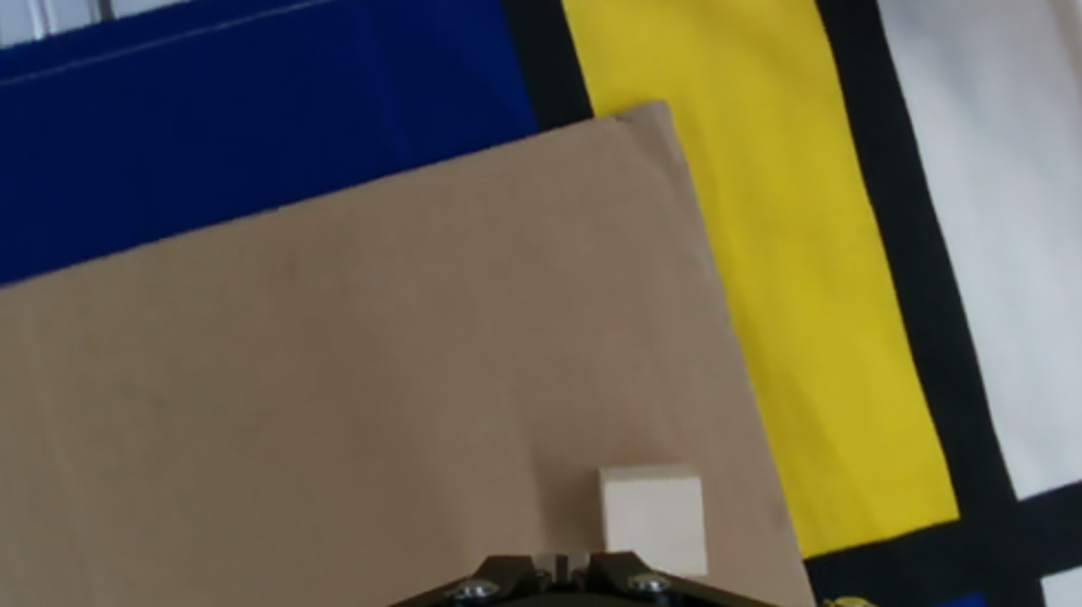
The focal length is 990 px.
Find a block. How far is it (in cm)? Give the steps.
Position in the image: (652, 517)
Opposite edges: (604, 525), (703, 519)
Size in pixels = √((703 - 604)² + (525 - 519)²) = 99 px
Real size ≈ 3.1 cm
Depth = focal length · real size / size in pixels = 990 · 3.1 / 99 = 31.0 cm
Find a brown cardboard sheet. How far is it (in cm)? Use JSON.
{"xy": [296, 438], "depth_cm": 33.6}
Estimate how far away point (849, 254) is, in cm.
34.2
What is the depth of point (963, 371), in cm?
34.2
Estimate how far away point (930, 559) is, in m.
0.341
